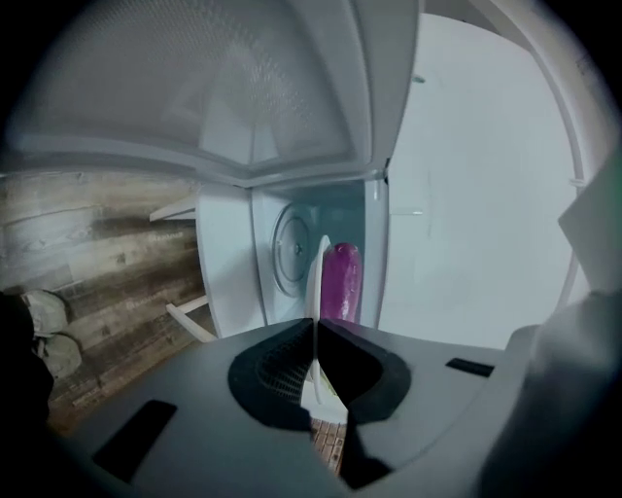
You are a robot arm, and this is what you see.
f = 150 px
Camera-to-spot at <438, 281> range? Use cm. Return JSON.
Answer:
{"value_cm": 46.0}
how far away is the spot at <435, 151> from the camera in this shot
Use cm. Return JSON.
Answer:
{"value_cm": 37.7}
When you look at this photo, can you tell me which of the two, the spot at <384, 253> or the spot at <388, 308>, is positioned farther away from the camera that took it? Return JSON.
Answer:
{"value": "spot at <388, 308>"}
Next, the distance between the spot at <435, 151> and the spot at <388, 308>. Use cm. Return JSON.
Answer:
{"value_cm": 63.8}
closer one? the spot at <287, 162> / the spot at <316, 148>
Return JSON.
Answer:
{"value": "spot at <316, 148>"}
